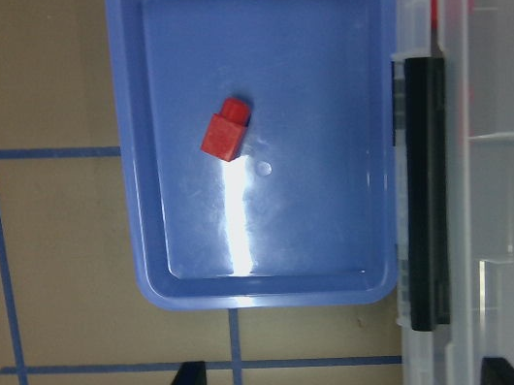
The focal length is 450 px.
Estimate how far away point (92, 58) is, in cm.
43.7
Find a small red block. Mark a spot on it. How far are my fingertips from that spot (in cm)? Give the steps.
Where the fingertips would meet: at (340, 369), depth ≈ 16.0 cm
Small red block: at (227, 128), depth ≈ 42.6 cm
Forward = object depth - fingertip depth = 42.6 - 16.0 = 26.6 cm
Right of the fingertips ≈ -8.8 cm
Down from the fingertips ≈ -13.2 cm
Distance = sqrt(forward^2 + right^2 + down^2) = sqrt(26.6^2 + (-8.8)^2 + (-13.2)^2) = 31.0 cm
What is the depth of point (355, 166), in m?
0.459
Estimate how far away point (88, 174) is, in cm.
45.8
